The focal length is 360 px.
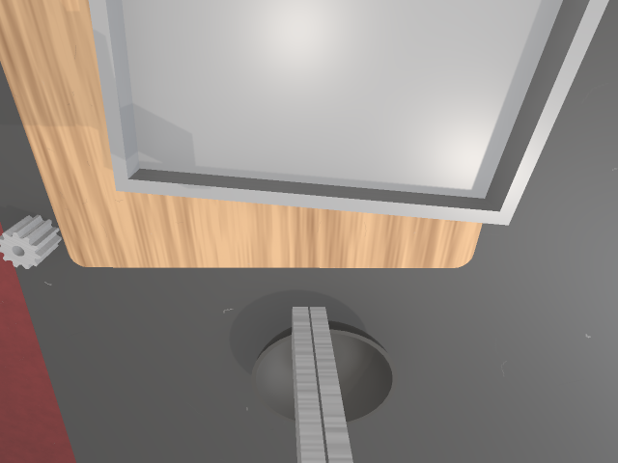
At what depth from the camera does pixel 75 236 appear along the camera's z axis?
0.21 metres

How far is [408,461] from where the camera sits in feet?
1.09

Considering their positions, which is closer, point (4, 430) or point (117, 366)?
point (117, 366)

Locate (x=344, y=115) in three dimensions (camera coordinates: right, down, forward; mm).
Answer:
(16, -57, 180)

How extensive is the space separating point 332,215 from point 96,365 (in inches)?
8.49

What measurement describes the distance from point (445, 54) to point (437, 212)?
73 millimetres

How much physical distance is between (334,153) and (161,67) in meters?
0.09

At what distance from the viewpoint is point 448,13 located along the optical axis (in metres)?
0.16

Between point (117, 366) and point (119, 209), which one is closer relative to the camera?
point (119, 209)

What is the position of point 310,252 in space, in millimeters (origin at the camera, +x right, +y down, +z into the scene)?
(0, 12, 221)

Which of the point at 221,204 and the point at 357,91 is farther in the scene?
the point at 221,204

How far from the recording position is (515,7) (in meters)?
0.16

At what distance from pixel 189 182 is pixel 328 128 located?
0.07 m

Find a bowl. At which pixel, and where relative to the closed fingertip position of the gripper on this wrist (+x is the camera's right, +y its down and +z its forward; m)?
(353, 367), offset (0.032, 0.067, 0.144)

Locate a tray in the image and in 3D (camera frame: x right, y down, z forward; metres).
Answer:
[338,99], at (0.013, -0.063, 0.176)

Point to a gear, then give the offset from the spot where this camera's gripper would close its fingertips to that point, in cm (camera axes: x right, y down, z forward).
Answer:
(29, 241), offset (-15.4, -2.5, 6.4)

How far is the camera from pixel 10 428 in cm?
147.3

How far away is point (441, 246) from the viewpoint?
22.3 cm

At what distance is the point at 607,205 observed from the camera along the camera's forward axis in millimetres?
216

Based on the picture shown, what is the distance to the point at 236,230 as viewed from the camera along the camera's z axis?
21.1cm
